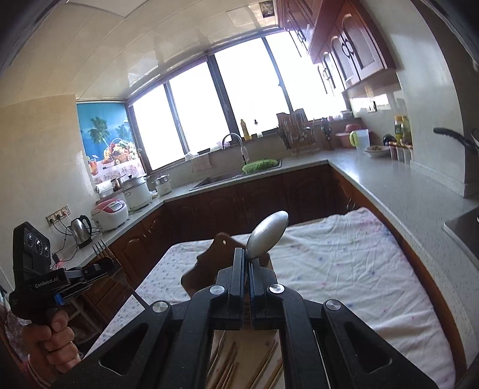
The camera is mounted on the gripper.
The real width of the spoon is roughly 0.6 inches.
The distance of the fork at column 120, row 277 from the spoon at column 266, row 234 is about 7.5 inches.
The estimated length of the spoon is 1.5 inches.
